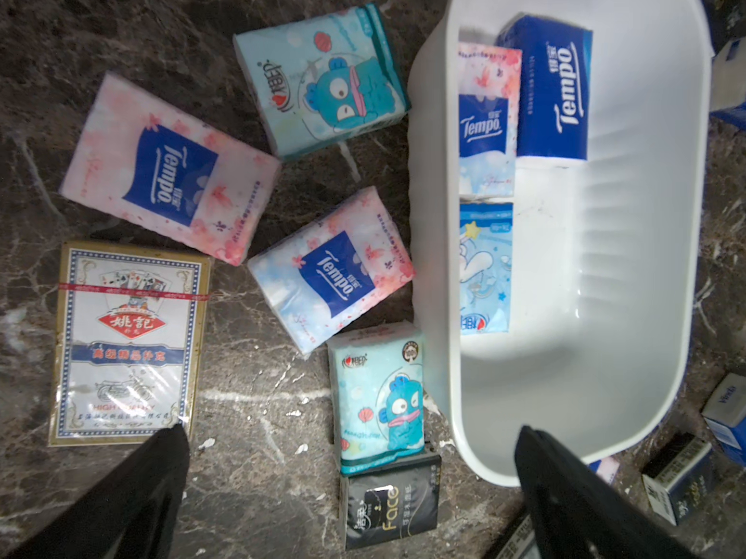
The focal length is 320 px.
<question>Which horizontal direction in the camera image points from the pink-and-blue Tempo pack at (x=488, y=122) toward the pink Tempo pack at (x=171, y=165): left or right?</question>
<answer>Left.</answer>
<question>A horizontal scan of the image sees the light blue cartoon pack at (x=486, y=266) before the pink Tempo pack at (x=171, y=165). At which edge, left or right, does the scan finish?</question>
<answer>Left.</answer>
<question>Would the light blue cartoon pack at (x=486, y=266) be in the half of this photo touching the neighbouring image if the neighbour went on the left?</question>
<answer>No.</answer>
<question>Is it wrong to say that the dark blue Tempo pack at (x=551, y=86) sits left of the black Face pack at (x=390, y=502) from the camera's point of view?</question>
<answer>Yes.</answer>
